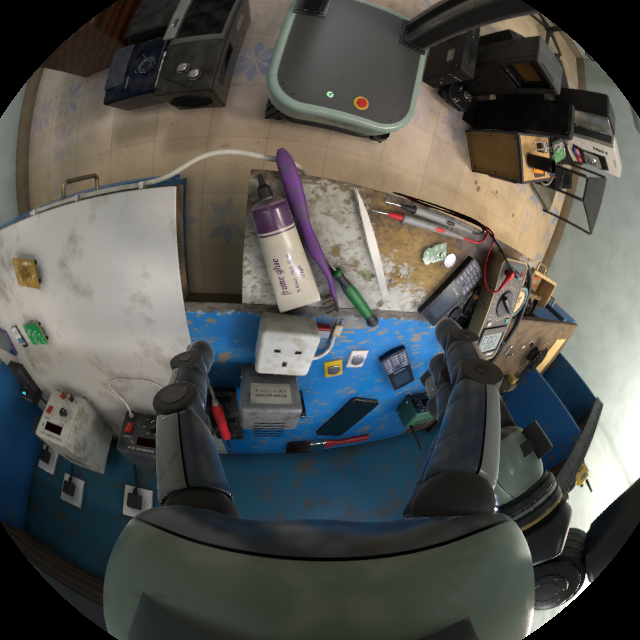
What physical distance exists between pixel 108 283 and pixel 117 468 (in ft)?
1.767

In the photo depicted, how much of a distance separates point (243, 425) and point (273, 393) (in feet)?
0.198

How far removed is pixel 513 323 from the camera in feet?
1.330

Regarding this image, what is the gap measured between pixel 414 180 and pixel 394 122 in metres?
0.421

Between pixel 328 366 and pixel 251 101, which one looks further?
pixel 251 101

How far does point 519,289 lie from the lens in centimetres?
27.7

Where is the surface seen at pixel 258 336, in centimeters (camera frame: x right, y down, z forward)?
(-7.2, 1.9, 25.9)

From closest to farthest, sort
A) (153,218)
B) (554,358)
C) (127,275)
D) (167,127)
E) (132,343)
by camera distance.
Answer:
(153,218) < (127,275) < (132,343) < (167,127) < (554,358)

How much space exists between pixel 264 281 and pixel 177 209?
11.9 centimetres

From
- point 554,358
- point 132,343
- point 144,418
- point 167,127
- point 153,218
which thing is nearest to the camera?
point 153,218

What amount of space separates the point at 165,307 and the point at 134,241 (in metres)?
0.086

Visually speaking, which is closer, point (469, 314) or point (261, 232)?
point (261, 232)

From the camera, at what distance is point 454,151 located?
77.9 cm

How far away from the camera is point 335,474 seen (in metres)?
0.502

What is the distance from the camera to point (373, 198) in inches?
7.91

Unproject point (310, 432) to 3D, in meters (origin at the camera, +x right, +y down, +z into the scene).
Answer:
(-0.022, 0.255, 0.474)

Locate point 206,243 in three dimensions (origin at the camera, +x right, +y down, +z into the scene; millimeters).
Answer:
(-497, -335, 875)

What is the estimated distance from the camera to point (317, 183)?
0.602ft

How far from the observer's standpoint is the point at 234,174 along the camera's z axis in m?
0.730

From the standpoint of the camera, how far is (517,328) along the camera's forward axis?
0.426 meters

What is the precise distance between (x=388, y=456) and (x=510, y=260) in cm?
58.6

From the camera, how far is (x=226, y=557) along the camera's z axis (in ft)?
0.056

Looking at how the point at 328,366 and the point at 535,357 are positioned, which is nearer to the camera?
the point at 328,366
